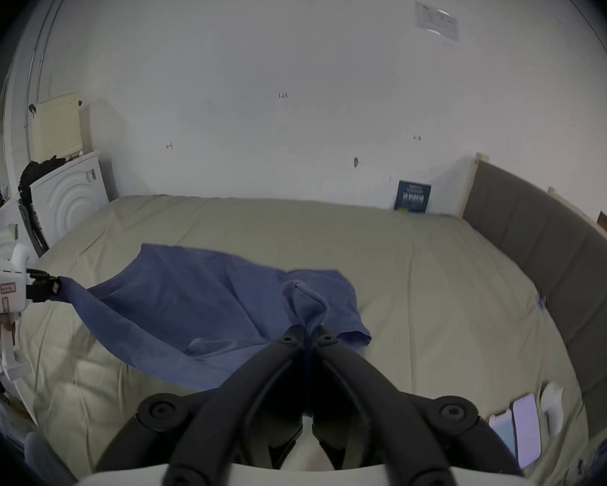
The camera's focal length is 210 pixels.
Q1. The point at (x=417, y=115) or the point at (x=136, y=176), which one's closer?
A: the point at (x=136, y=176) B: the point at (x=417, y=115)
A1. B

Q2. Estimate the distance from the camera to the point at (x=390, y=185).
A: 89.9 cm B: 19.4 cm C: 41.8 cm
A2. A

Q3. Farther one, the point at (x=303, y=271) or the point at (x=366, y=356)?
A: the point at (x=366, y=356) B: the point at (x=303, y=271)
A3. B

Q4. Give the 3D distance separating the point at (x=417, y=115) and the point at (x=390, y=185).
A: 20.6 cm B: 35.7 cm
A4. B

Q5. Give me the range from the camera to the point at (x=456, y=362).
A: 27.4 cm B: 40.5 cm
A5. A

